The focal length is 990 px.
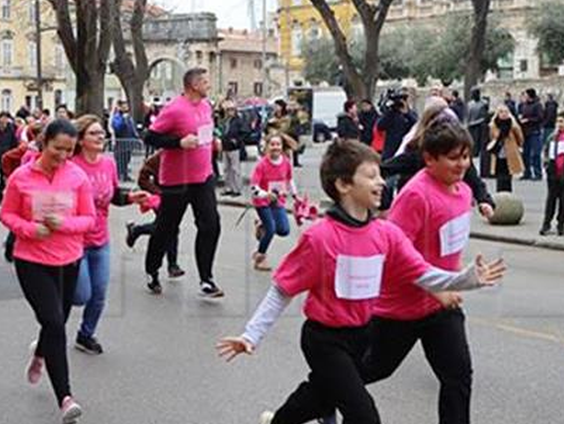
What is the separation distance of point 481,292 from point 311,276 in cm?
562

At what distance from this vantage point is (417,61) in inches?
2469

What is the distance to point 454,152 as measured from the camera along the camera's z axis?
4684 mm

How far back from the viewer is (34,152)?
6422 millimetres

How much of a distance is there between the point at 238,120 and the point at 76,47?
4.18 m

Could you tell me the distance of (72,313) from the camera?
816 cm

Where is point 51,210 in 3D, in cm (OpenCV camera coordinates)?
(-129, -1, 545)

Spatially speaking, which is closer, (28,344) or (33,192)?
(33,192)

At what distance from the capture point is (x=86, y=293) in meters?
6.58

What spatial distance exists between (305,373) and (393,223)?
76.0 inches

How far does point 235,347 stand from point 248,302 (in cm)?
473

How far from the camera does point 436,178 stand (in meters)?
4.83

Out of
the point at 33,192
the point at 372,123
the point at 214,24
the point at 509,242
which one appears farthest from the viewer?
the point at 214,24

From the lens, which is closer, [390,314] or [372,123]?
[390,314]

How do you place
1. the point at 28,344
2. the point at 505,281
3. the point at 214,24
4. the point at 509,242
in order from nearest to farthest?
1. the point at 28,344
2. the point at 505,281
3. the point at 509,242
4. the point at 214,24

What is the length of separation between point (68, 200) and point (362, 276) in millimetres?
2118

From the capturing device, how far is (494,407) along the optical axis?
18.9ft

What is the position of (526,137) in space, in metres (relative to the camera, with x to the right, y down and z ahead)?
(4.90, -1.50, 20.58)

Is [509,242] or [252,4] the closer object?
[509,242]

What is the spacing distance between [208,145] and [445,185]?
4.11 m

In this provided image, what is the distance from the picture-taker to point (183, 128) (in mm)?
8365

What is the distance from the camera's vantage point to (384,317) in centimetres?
470

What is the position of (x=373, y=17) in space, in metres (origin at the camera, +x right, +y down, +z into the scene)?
(2.68, -5.76, 29.83)
